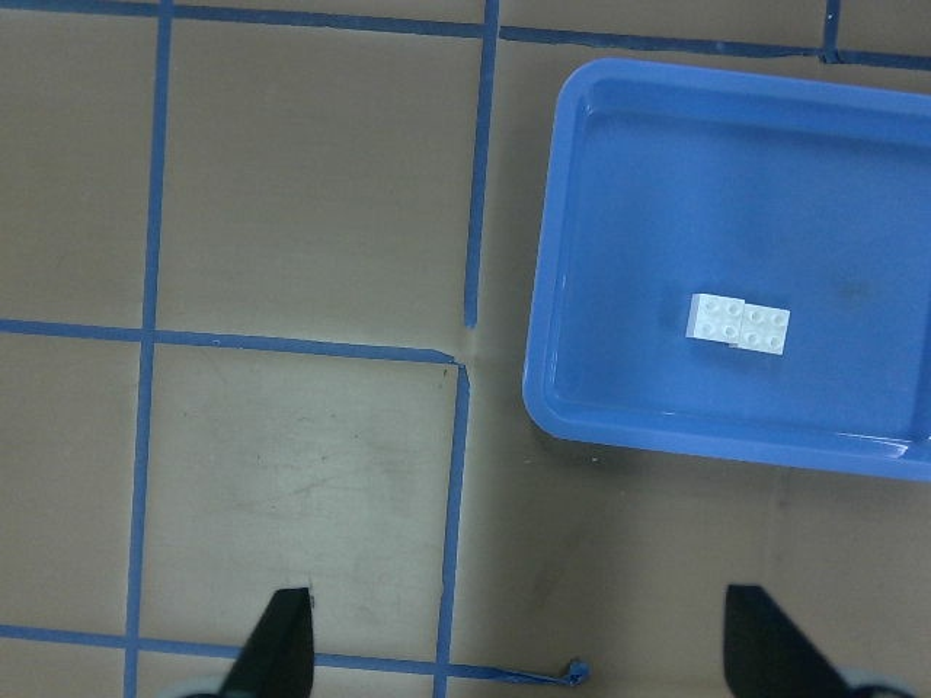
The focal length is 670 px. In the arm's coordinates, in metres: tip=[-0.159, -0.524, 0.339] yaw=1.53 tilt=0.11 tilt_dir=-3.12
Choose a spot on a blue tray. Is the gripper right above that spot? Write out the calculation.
Blue tray: at (777, 192)
Where the gripper would land: (494, 426)
Offset right in the image ≈ 0.212 m
Offset up in the image ≈ 0.168 m
Image right, in the arm's axes = (cos(yaw), sin(yaw)) = (cos(1.53), sin(1.53)) = (0.041, 0.999)
Image up, in the arm's axes = (-sin(yaw), cos(yaw)) = (-0.999, 0.041)
Move = offset right × image right + offset up × image up = 0.212 × (0.041, 0.999) + 0.168 × (-0.999, 0.041) = (-0.159, 0.219) m
Goal = tip + move = (-0.159, -0.524) + (-0.159, 0.219) = (-0.318, -0.305) m
Length of the move = √((-0.159)² + 0.219²) = 0.271 m
Lined up (within 0.02 m)? 0.271 ≥ 0.02, so no
